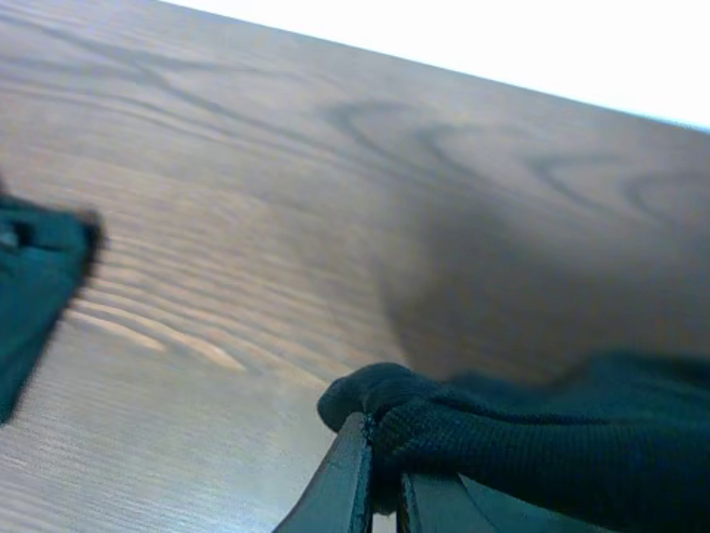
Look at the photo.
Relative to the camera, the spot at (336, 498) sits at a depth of 2.4 in.
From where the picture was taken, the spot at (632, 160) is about 18.0 in away.
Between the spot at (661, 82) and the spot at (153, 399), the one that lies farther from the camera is the spot at (661, 82).
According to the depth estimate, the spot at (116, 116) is 17.5 in from the camera.
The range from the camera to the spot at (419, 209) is 16.5 in.
